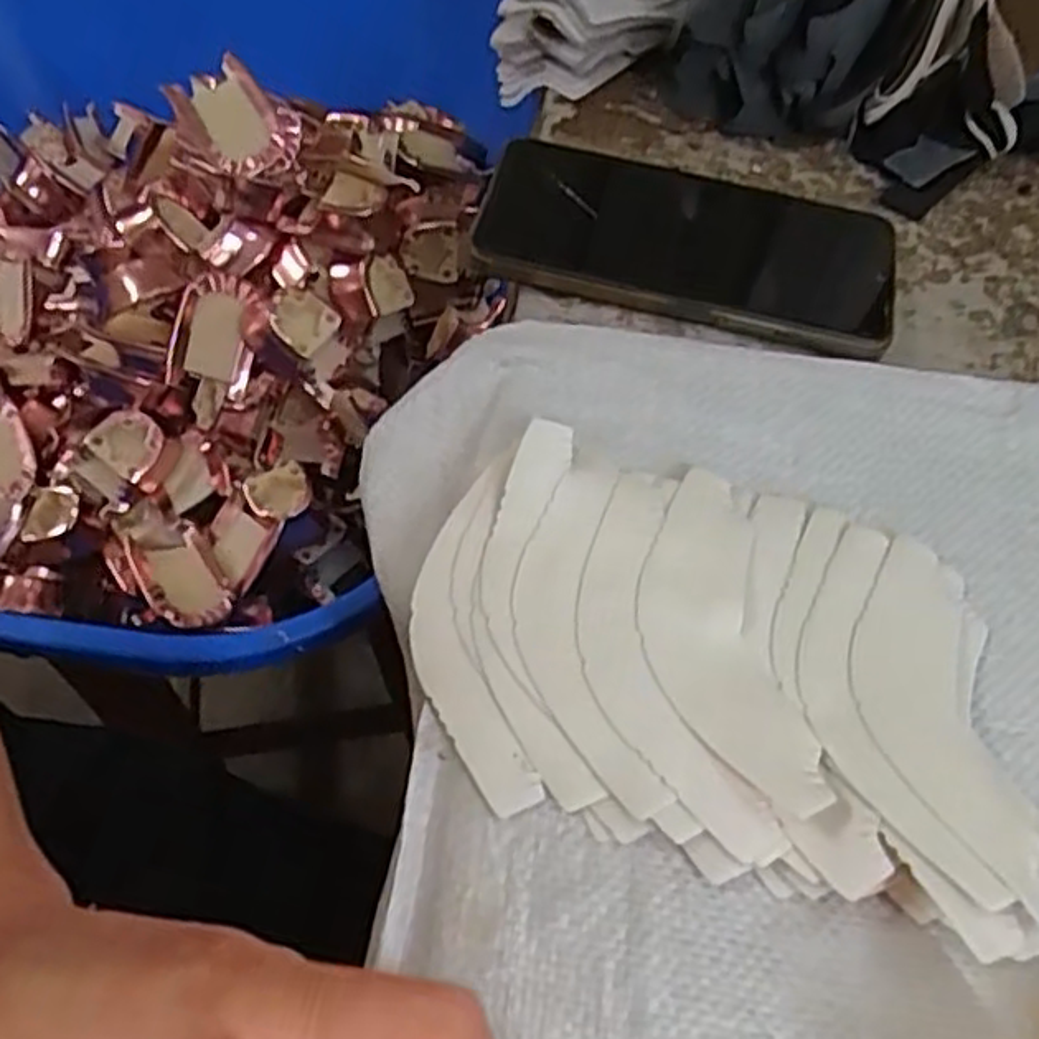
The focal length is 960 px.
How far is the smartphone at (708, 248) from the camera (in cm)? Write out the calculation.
Edge pixels: (483, 200), (896, 293)
Actual span across the view: about 17.1 cm
Span in the image = sqrt((896 - 483)^2 + (293 - 200)^2) = 423 px
Depth = focal length * actual span / span in the image = 960 * 17.1 / 423 = 38.8 cm
